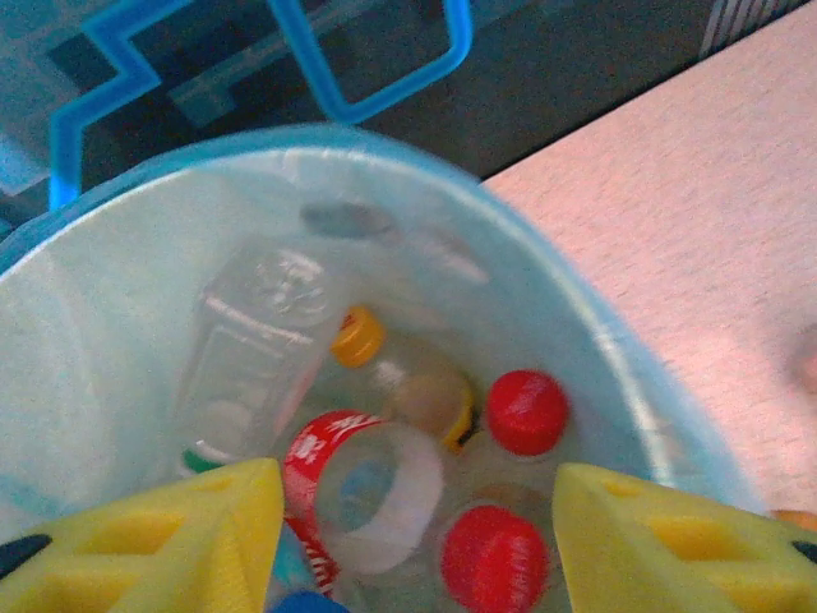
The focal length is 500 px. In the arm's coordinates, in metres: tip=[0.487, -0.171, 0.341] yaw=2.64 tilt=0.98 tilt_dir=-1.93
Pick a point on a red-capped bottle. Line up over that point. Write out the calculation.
Red-capped bottle: at (526, 411)
Where the gripper would land: (508, 553)
Gap right in the image ≈ 0.022 m
Gap up in the image ≈ 0.037 m
Image right, in the arm's axes = (cos(yaw), sin(yaw)) = (cos(2.64), sin(2.64)) = (-0.877, 0.481)
Image up, in the arm's axes = (-sin(yaw), cos(yaw)) = (-0.481, -0.877)
Move = gap right * image right + gap up * image up = 0.022 * (-0.877, 0.481) + 0.037 * (-0.481, -0.877) = (-0.037, -0.022) m
New position = tip + move = (0.487, -0.171) + (-0.037, -0.022) = (0.450, -0.193) m
Distance to move = sqrt((-0.037)^2 + (-0.022)^2) = 0.043 m
Lined up before moving (within 0.02 m)? 0.043 >= 0.02, so no
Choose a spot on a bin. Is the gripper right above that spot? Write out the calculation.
Bin: at (581, 300)
Where the gripper would land: (508, 553)
Gap right in the image ≈ 0.038 m
Gap up in the image ≈ 0.047 m
Image right, in the arm's axes = (cos(yaw), sin(yaw)) = (cos(2.64), sin(2.64)) = (-0.877, 0.481)
Image up, in the arm's axes = (-sin(yaw), cos(yaw)) = (-0.481, -0.877)
Move = gap right * image right + gap up * image up = 0.038 * (-0.877, 0.481) + 0.047 * (-0.481, -0.877) = (-0.056, -0.023) m
New position = tip + move = (0.487, -0.171) + (-0.056, -0.023) = (0.431, -0.194) m
Distance to move = sqrt((-0.056)^2 + (-0.023)^2) = 0.061 m
Lined up (within 0.02 m)? 0.061 >= 0.02, so no
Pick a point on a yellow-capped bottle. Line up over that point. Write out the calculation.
Yellow-capped bottle: at (359, 337)
Where the gripper would land: (508, 553)
Gap right in the image ≈ -0.058 m
Gap up in the image ≈ 0.094 m
Image right, in the arm's axes = (cos(yaw), sin(yaw)) = (cos(2.64), sin(2.64)) = (-0.877, 0.481)
Image up, in the arm's axes = (-sin(yaw), cos(yaw)) = (-0.481, -0.877)
Move = gap right * image right + gap up * image up = -0.058 * (-0.877, 0.481) + 0.094 * (-0.481, -0.877) = (0.006, -0.110) m
New position = tip + move = (0.487, -0.171) + (0.006, -0.110) = (0.493, -0.281) m
Distance to move = sqrt(0.006^2 + (-0.110)^2) = 0.110 m
Lined up before moving (within 0.02 m)? 0.110 >= 0.02, so no
